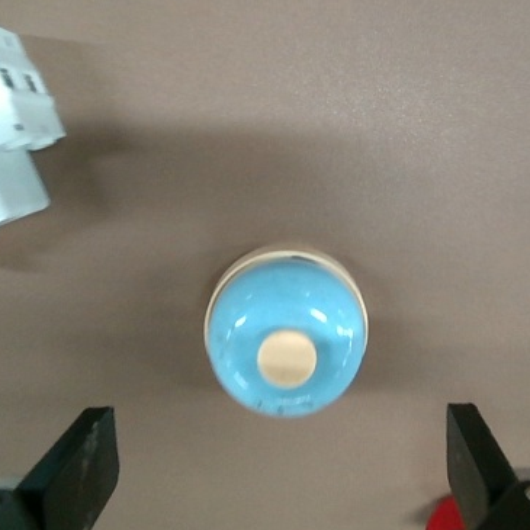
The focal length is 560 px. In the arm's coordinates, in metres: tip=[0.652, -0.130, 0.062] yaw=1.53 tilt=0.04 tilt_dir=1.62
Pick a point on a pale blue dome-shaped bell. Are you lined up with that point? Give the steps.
Pale blue dome-shaped bell: at (288, 311)
Where the gripper would land: (282, 379)
Gap right in the picture: about 0.002 m
Gap up in the picture: about 0.022 m
Picture right, in the arm's axes = (cos(yaw), sin(yaw)) = (cos(1.53), sin(1.53)) = (0.041, 0.999)
Picture up, in the arm's axes = (-sin(yaw), cos(yaw)) = (-0.999, 0.041)
Move = gap right * picture right + gap up * picture up = 0.002 * (0.041, 0.999) + 0.022 * (-0.999, 0.041) = (-0.022, 0.003) m
New position = tip + move = (0.652, -0.130) + (-0.022, 0.003) = (0.630, -0.127) m
Distance to move = sqrt((-0.022)^2 + 0.003^2) = 0.022 m
Lined up (within 0.02 m)? 0.022 >= 0.02, so no
